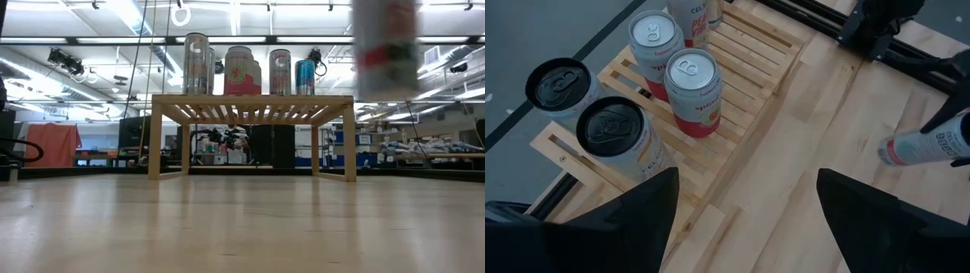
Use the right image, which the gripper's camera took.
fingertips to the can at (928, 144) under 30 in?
Yep
